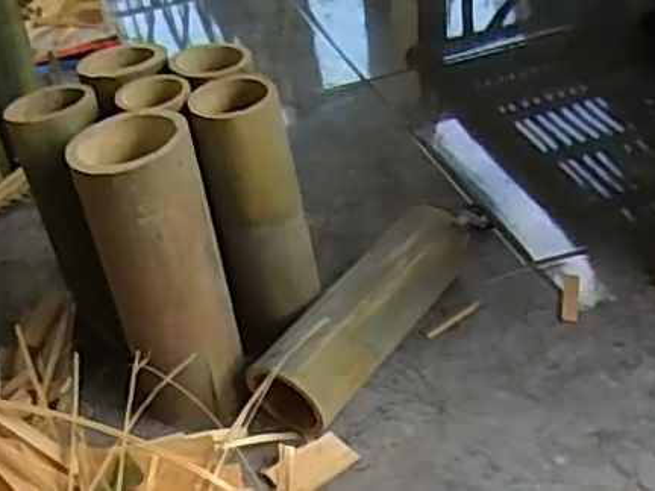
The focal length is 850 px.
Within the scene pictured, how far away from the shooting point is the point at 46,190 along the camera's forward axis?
2.570 feet

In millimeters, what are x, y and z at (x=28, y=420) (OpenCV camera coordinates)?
(-255, 149, 710)

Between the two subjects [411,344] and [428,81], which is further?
[428,81]

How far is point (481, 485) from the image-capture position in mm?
716

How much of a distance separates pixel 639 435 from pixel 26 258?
0.719 m

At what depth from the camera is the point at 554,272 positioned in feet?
2.977

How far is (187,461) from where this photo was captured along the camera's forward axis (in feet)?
2.151

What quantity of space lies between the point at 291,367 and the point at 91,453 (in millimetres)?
178

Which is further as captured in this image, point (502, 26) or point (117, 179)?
point (502, 26)

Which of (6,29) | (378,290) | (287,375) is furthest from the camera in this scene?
(6,29)

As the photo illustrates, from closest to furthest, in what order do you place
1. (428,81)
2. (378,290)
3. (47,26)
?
(378,290) < (47,26) < (428,81)

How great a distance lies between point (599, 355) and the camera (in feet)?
2.686

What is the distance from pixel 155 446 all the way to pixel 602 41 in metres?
1.879

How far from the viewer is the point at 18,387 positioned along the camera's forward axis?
2.600ft

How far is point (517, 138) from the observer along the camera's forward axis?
6.184ft

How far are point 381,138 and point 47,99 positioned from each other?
1.753ft

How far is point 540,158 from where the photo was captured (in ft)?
6.021

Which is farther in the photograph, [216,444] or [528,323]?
[528,323]

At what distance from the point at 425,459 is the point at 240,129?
32.7 centimetres

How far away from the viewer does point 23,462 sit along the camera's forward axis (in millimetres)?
646

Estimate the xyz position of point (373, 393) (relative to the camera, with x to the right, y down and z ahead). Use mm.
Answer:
(43, 140, 802)

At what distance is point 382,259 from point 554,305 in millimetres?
186

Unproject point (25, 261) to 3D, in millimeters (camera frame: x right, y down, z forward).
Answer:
(-373, 20, 1028)
